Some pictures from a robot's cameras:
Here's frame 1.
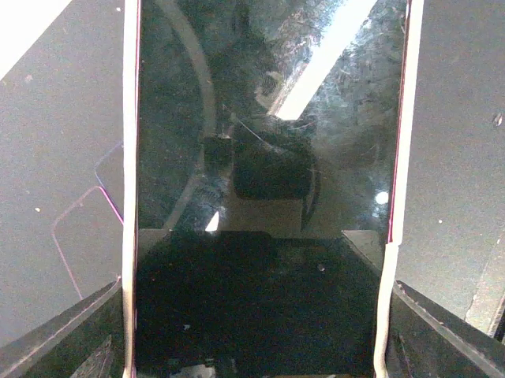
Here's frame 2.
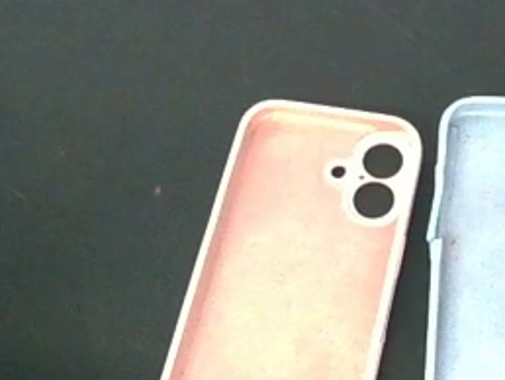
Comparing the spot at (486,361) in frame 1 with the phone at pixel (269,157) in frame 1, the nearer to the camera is the spot at (486,361) in frame 1.
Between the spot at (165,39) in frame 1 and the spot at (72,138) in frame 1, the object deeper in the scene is the spot at (72,138) in frame 1.
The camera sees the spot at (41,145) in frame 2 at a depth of 13.6 inches.
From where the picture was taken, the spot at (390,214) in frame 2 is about 11.6 inches away.
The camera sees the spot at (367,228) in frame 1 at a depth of 3.6 inches.
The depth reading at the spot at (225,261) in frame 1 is 3.6 inches.
